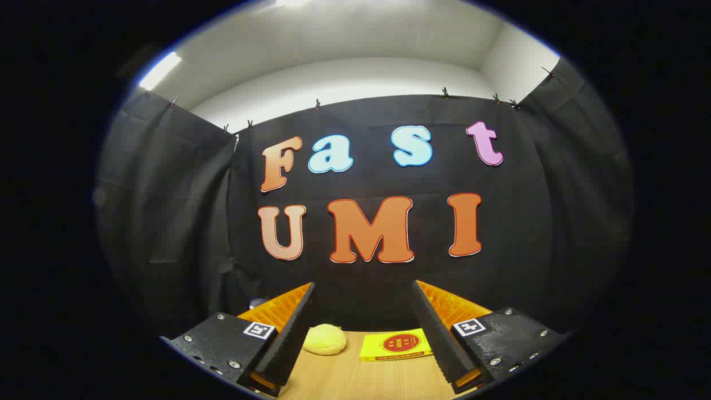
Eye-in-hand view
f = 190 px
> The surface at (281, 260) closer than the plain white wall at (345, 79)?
Yes
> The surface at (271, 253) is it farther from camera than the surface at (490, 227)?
Yes
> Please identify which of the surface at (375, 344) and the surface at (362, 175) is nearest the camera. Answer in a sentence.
The closer one is the surface at (375, 344).
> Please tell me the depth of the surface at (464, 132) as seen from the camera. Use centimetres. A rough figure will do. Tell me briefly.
Estimated at 78 centimeters.
